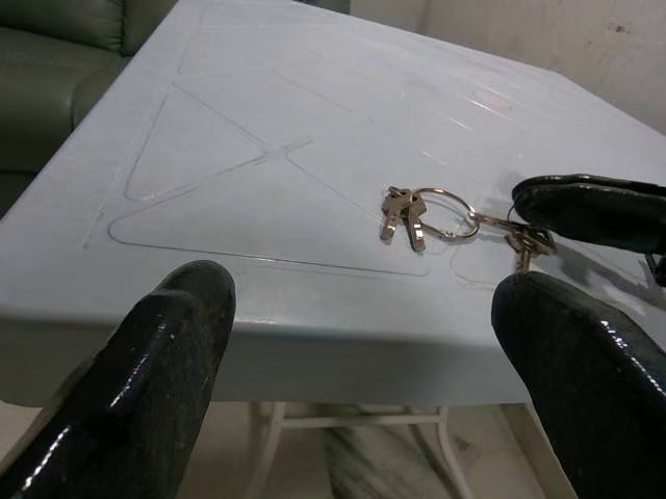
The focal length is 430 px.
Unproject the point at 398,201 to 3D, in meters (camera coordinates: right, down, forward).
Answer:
(0.033, -0.026, 0.234)

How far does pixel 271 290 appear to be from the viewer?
156 millimetres

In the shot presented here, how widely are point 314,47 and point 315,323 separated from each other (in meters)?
0.452

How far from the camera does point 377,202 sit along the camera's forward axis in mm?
237

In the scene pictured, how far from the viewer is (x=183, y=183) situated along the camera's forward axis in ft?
0.645

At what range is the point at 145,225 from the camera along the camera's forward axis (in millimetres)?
165

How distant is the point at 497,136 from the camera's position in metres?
0.399

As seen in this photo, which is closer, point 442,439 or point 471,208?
point 471,208

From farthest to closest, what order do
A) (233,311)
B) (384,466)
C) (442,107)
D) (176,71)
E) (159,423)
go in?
(384,466)
(442,107)
(176,71)
(233,311)
(159,423)

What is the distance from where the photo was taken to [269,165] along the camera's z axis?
236 mm

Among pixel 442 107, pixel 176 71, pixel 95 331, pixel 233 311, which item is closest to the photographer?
pixel 233 311

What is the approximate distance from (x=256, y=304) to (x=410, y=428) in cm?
92.6

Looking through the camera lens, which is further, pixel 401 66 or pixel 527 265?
pixel 401 66

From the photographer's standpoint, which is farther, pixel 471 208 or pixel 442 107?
pixel 442 107

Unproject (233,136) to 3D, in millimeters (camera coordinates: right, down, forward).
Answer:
(-62, -67, 253)

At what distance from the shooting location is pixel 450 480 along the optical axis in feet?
2.932

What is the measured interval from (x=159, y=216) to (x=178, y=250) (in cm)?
2.3

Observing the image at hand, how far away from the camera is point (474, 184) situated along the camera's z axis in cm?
28.9

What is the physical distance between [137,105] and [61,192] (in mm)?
108

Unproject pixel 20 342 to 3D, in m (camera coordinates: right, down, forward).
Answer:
(-0.092, 0.027, 0.121)

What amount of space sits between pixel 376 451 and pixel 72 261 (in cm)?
89.3

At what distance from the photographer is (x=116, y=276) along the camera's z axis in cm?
13.9

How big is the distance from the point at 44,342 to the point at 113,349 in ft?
0.264
